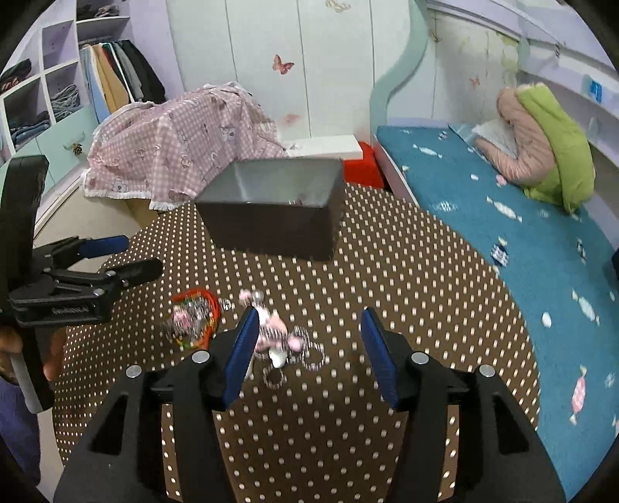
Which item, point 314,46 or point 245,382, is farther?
point 314,46

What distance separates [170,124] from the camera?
1.994ft

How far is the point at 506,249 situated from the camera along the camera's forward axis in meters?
0.550

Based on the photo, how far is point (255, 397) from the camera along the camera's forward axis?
0.151 meters

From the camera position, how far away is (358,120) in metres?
1.291

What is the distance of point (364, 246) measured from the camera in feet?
0.804

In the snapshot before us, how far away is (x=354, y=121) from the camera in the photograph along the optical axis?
1295 mm

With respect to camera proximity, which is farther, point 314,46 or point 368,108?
point 368,108

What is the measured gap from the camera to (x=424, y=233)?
248 mm

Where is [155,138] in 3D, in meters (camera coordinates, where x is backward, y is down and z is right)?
(-0.614, -0.380, -0.516)

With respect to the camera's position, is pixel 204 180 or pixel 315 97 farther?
pixel 315 97

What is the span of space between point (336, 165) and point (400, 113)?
1.345 metres

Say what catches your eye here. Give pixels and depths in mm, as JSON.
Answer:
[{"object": "checked cloth", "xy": [182, 143], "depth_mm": 673}, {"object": "bed", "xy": [483, 217], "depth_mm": 657}]

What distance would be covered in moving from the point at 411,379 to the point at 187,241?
302 millimetres

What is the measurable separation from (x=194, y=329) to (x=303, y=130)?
1423 millimetres

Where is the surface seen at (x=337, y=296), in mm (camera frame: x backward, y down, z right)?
(-208, 39, 25)

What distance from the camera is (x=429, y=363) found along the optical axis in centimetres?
6.7

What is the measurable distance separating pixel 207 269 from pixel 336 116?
135.9 centimetres
